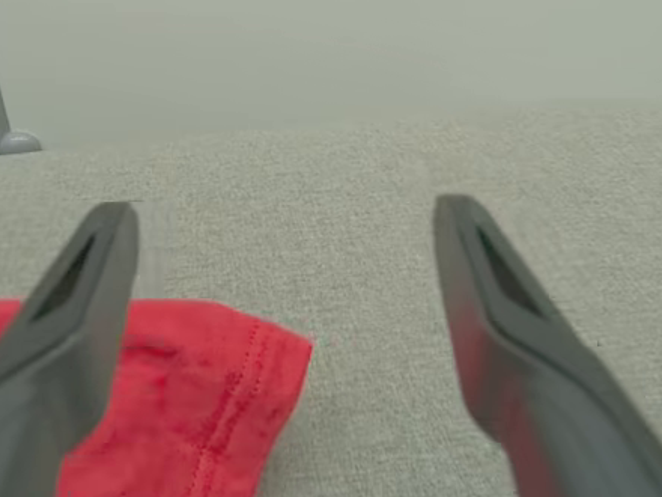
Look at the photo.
- pixel (x=542, y=181) z-depth: 370 mm.
- pixel (x=47, y=420) z-depth: 79 mm.
- pixel (x=352, y=307) z-depth: 288 mm.
- pixel (x=203, y=192) z-depth: 359 mm.
- pixel (x=110, y=29) z-depth: 644 mm.
- pixel (x=632, y=139) z-depth: 410 mm.
